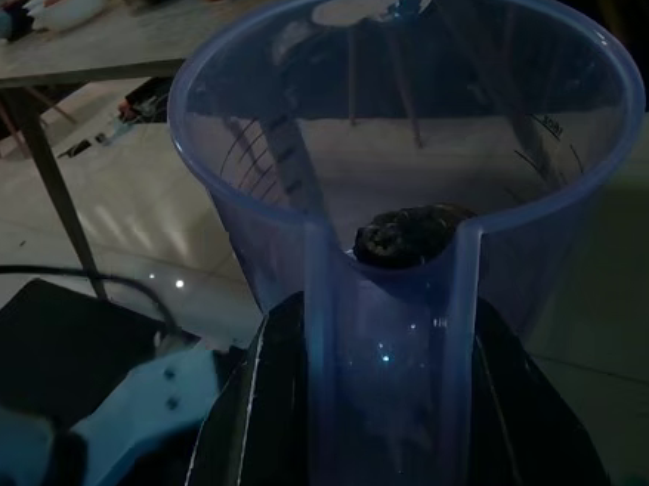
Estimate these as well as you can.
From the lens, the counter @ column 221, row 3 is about 78.7 centimeters away.
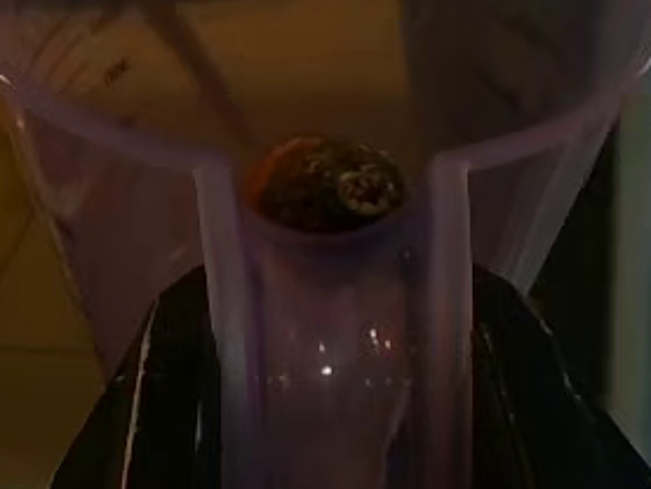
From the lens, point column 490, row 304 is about 8.5 centimeters away.
